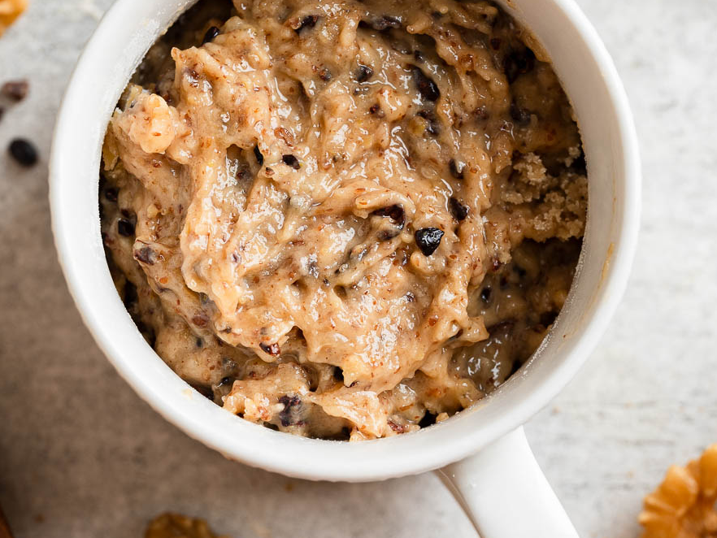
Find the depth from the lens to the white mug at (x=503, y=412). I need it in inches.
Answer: That's 10.2 inches.
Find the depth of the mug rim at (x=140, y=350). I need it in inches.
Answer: That's 10.4 inches.
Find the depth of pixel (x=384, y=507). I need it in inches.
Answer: That's 12.9 inches.
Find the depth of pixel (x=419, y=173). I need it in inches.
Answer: That's 10.8 inches.
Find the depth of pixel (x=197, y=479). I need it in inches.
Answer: That's 12.9 inches.
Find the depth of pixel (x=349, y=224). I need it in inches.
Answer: That's 10.6 inches.
